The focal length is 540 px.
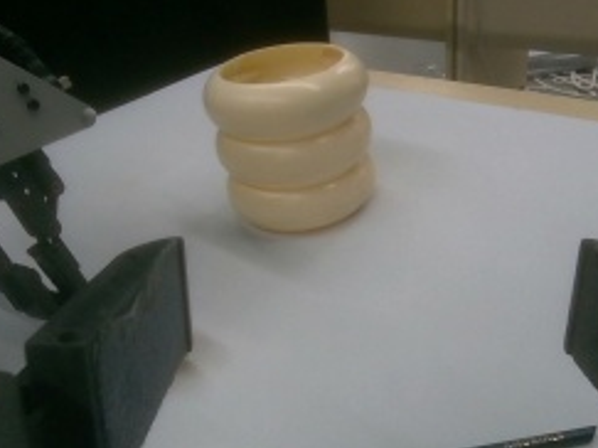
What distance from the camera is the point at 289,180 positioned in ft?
1.062

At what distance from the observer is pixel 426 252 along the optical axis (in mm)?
314

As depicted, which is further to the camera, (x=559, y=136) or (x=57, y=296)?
(x=559, y=136)

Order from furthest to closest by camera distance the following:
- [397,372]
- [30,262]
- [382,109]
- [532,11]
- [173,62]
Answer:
[532,11]
[173,62]
[382,109]
[30,262]
[397,372]

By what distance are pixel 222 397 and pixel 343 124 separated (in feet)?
0.550

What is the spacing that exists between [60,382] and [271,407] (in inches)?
7.25

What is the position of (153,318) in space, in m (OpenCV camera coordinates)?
(-0.023, 0.015, 0.085)

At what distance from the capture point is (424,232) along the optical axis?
33.1cm

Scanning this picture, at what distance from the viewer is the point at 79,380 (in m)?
0.066

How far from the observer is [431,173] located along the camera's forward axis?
390 millimetres

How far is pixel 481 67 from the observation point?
5.453 feet

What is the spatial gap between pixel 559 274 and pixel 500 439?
111 millimetres

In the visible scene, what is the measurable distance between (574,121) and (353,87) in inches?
8.91

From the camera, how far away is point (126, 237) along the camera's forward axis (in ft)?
1.237

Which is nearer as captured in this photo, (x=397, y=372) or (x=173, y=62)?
(x=397, y=372)

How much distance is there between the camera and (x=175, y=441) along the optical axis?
23.2cm

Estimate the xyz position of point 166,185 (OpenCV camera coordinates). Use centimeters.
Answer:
(-10.5, -3.0, 43.5)

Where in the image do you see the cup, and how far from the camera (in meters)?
[291, 131], 0.307 meters
